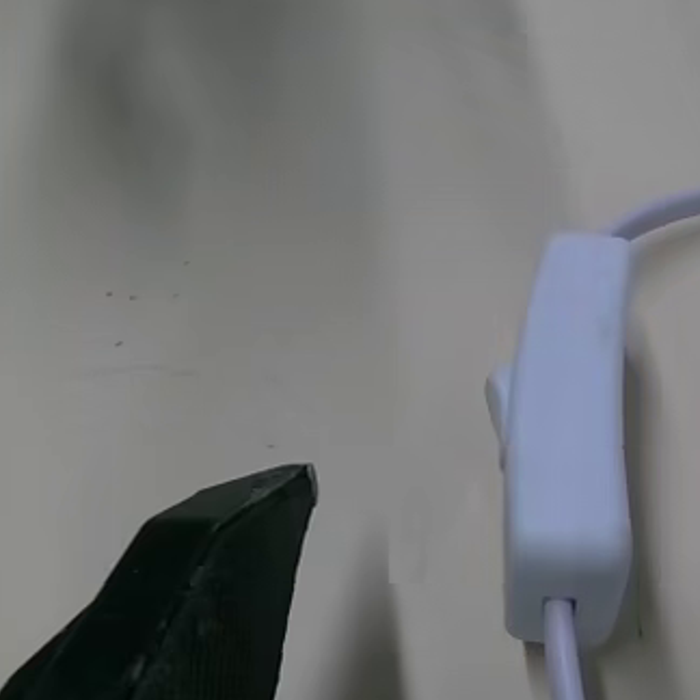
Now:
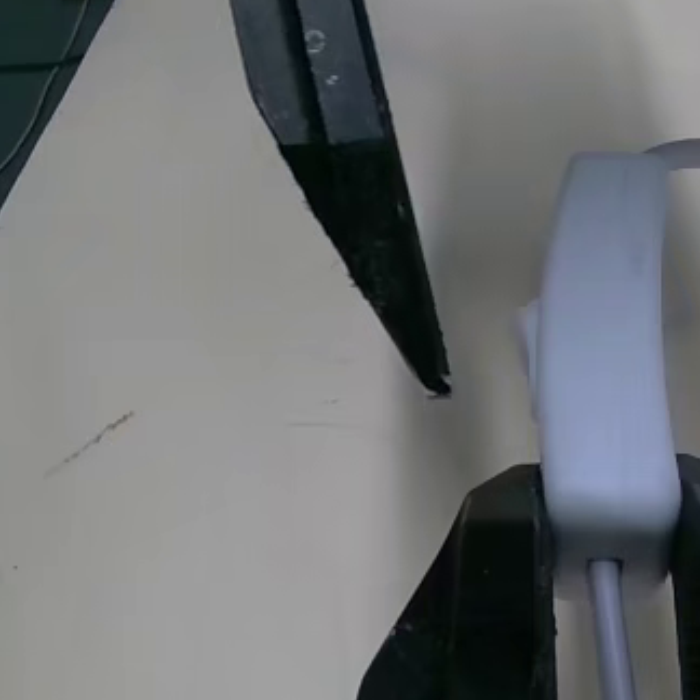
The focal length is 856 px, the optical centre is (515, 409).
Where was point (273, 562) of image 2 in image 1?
[81, 533]
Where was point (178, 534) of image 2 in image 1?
out of view
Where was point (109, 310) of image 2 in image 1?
out of view
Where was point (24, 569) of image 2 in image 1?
out of view
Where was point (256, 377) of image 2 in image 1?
[58, 328]
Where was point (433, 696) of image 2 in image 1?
on the gripper
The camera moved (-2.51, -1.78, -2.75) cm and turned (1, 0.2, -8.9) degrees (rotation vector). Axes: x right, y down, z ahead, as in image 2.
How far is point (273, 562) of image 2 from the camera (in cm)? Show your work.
Match in image 1: (81, 533)
Lens distortion: small
With the camera's turn undone = (81, 533) rotated by (-1, -0.2, 8.9) degrees = (61, 479)
Disparity in x = 61 - 273 = -212 px
Pixels from centre = 61 - 515 = -454 px
Depth = (focal length × move right - pixels from centre × move ahead) / disparity = (856 × (-2.51) - (-454) × (-2.75)) / (-212) = (-2148.56 - 1248.5) / (-212) = -3397.06 / (-212) = 16.0 cm
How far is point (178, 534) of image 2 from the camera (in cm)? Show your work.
Match in image 1: out of view, so can't triangulate
Depth by eye ≈ 16.0 cm
